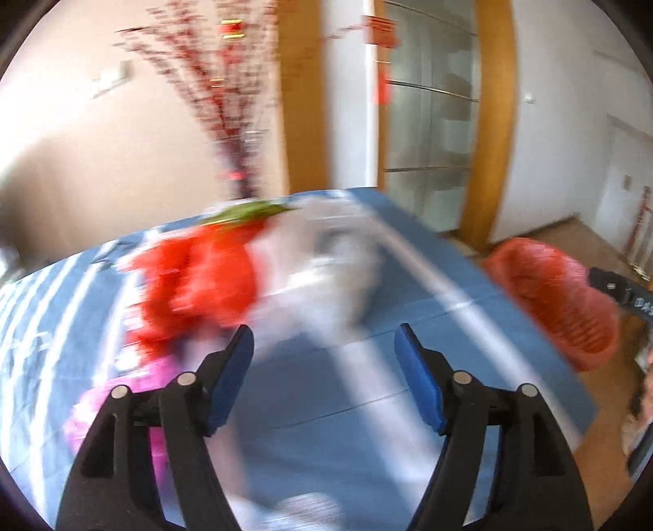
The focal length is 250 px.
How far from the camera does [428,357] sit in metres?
0.084

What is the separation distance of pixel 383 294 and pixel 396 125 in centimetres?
123.8

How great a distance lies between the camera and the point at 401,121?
3.788ft

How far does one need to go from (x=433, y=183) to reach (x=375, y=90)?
0.892m

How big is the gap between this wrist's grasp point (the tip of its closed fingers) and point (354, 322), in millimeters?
114

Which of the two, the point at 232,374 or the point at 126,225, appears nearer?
the point at 232,374

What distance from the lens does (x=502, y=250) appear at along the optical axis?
0.342 metres

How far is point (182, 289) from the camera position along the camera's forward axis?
0.201 meters

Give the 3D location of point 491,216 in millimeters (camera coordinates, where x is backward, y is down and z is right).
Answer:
(-1408, -344, 1132)

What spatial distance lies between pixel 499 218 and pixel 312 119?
1.490 meters

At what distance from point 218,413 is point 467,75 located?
1.869 meters

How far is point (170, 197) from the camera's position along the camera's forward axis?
74.7 cm

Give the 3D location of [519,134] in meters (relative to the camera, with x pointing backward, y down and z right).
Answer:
(-1.090, -0.866, 1.273)

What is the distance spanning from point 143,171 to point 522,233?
2.597 metres

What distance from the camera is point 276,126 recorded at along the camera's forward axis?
0.741m

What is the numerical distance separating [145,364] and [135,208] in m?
0.806

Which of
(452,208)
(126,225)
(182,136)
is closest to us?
(182,136)

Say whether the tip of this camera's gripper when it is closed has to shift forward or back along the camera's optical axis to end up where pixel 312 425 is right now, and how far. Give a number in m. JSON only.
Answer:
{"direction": "forward", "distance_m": 0.027}

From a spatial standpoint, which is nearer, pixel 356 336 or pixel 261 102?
pixel 356 336

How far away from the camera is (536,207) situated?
1582mm

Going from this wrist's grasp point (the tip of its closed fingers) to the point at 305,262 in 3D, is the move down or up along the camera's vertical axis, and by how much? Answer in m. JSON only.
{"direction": "up", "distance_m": 0.039}

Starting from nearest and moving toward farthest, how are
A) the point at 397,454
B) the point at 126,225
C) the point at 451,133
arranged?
the point at 397,454, the point at 126,225, the point at 451,133

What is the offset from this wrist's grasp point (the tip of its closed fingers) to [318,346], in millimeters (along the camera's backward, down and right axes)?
(-87, 36, -6)

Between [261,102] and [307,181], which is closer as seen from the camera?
[261,102]

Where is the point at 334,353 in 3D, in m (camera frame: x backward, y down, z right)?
(-0.211, 0.075, 0.009)

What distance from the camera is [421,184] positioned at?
56.81 inches

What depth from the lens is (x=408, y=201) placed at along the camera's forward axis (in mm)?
1486
